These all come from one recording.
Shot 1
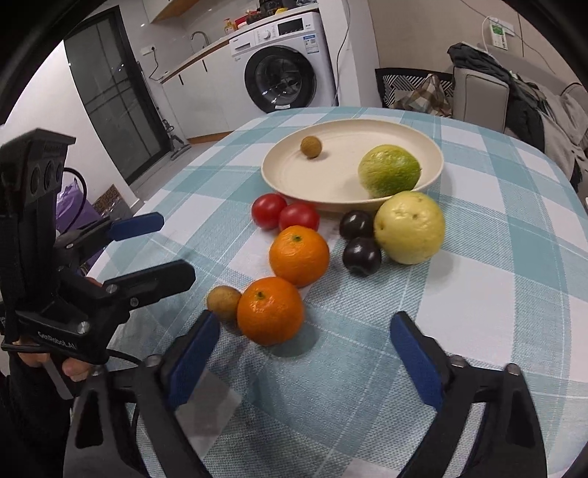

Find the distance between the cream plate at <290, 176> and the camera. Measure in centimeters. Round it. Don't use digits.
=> twenty-four centimetres
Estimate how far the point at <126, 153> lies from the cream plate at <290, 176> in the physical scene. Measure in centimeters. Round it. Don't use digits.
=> two hundred thirty-four centimetres
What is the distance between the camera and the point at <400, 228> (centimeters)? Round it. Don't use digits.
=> twelve centimetres
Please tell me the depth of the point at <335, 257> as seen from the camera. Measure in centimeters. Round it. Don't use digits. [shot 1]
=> seventeen centimetres
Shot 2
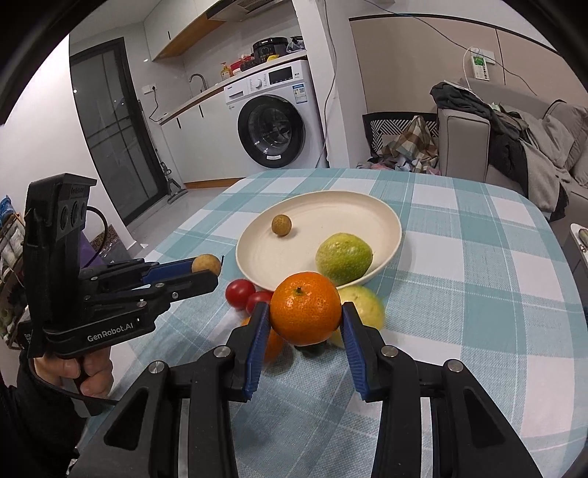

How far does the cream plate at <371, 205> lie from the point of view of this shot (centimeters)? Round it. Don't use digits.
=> twenty-nine centimetres
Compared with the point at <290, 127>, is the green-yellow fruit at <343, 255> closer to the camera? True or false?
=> true
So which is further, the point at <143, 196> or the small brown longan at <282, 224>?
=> the point at <143, 196>
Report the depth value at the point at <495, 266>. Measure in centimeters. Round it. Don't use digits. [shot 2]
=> nineteen centimetres
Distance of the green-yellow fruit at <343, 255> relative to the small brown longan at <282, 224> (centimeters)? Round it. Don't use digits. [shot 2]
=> thirteen centimetres
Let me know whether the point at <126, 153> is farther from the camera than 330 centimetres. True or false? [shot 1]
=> false
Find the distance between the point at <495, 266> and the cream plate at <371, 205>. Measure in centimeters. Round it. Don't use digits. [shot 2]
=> eighteen centimetres
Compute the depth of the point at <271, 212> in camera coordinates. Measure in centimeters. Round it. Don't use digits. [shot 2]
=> thirty-three centimetres
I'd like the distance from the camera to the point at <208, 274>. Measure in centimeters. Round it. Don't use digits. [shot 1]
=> eighteen centimetres
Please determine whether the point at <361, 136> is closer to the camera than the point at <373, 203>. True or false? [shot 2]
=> false
